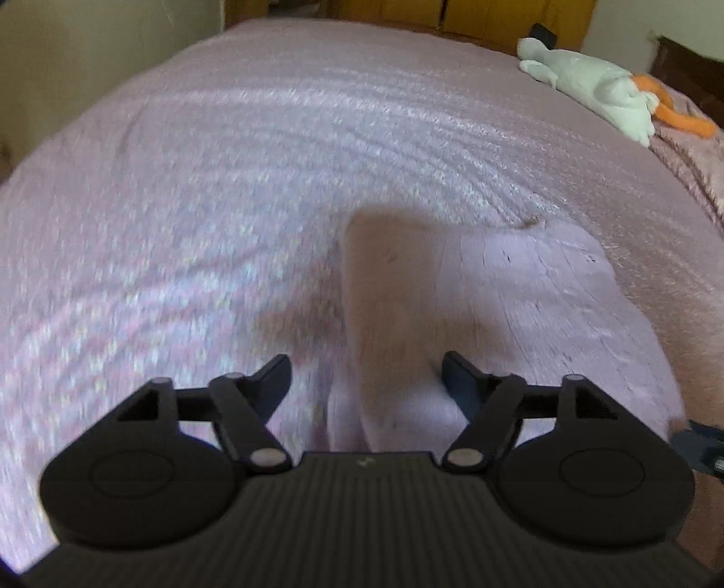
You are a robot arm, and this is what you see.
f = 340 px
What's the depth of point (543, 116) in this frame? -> 22.2 inches
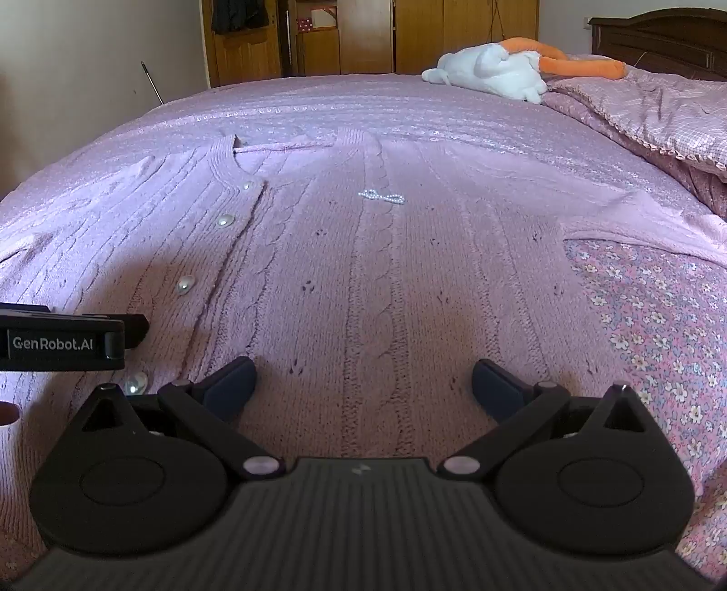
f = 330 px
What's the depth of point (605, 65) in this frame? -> 26.9 inches
